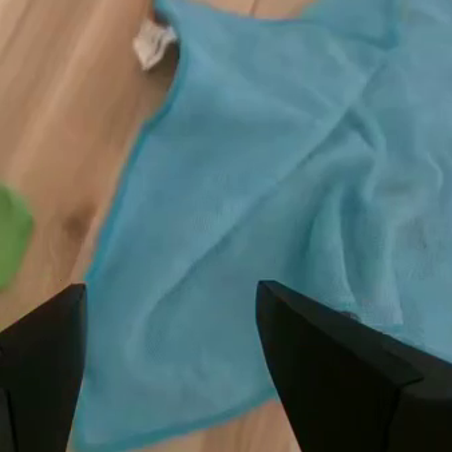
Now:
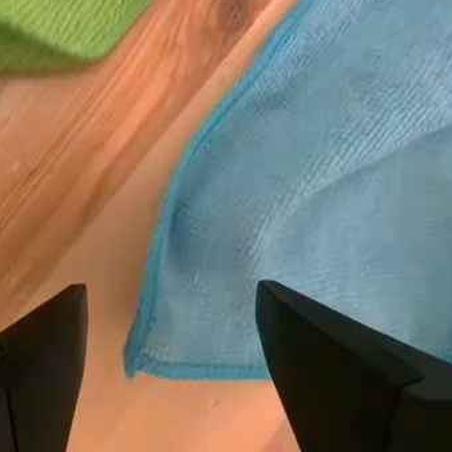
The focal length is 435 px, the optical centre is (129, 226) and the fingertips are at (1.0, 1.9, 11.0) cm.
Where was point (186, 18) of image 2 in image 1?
[50, 241]
